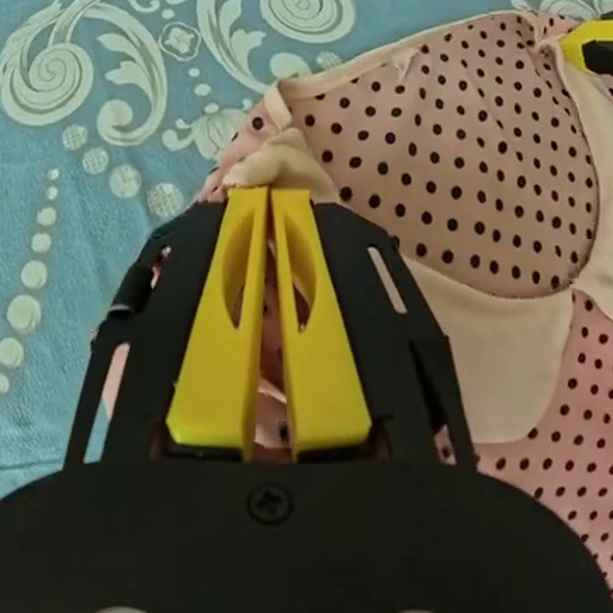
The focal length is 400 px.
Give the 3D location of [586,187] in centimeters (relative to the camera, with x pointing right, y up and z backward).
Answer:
(17.0, 6.0, -19.7)

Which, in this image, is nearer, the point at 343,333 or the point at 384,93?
the point at 343,333

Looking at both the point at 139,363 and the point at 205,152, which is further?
the point at 205,152

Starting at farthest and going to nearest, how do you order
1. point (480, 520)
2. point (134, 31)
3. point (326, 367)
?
point (134, 31) → point (326, 367) → point (480, 520)

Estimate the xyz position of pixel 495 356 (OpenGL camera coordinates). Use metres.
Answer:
(0.089, -0.027, -0.179)

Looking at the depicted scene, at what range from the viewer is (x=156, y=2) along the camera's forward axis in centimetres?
17.1

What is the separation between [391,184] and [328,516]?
15.8 centimetres

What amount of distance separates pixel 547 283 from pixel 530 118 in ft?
0.33

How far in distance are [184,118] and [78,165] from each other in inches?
2.31

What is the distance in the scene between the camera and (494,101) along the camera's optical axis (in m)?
0.20

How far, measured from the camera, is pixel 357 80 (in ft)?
0.60

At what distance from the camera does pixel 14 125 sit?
156 millimetres

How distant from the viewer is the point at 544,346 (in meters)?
0.18

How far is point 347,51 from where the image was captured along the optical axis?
0.612 feet

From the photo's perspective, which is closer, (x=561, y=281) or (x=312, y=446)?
(x=312, y=446)

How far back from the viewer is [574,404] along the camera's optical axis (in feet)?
0.61

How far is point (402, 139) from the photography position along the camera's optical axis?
0.18 metres

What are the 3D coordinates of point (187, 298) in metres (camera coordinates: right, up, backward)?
(-0.026, 0.001, -0.085)

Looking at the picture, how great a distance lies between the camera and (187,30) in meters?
0.17

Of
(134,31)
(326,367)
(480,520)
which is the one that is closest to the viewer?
(480,520)

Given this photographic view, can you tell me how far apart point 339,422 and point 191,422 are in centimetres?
2.6

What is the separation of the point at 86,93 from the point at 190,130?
6.4 centimetres

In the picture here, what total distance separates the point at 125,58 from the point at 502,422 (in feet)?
0.88
